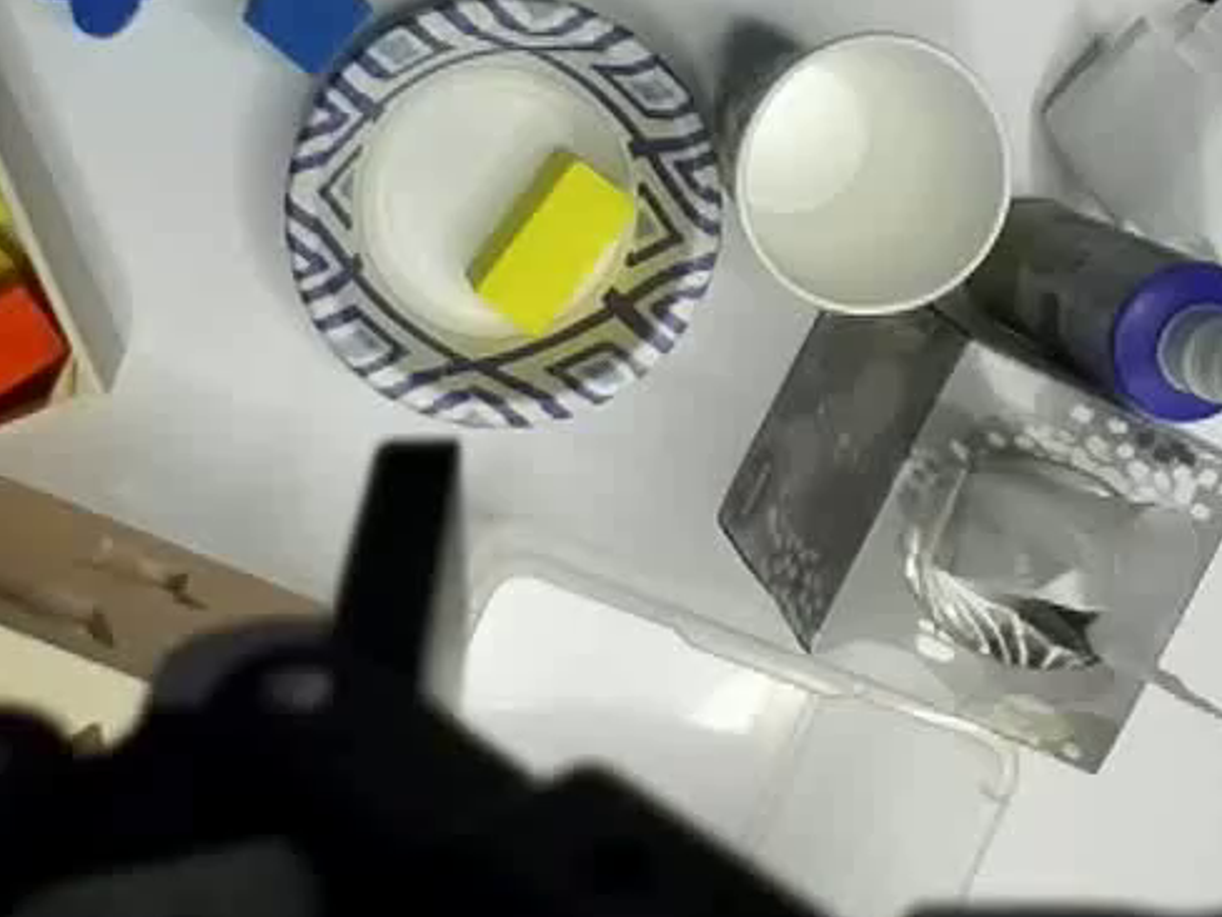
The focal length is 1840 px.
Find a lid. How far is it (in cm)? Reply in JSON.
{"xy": [845, 785], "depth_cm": 72.5}
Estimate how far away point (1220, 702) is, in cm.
75.2
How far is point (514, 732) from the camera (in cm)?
70.9
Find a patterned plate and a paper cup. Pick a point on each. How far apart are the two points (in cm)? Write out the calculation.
Patterned plate: at (522, 63), depth: about 65.1 cm
Paper cup: at (877, 176), depth: about 59.9 cm
Offset across the image: about 12.6 cm
Depth offset = 65.1 - 59.9 = 5.2 cm
Straight-line distance = sqrt(offset across the image^2 + depth offset^2) = sqrt(12.6^2 + 5.2^2) = 13.6 cm
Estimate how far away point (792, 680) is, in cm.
71.7
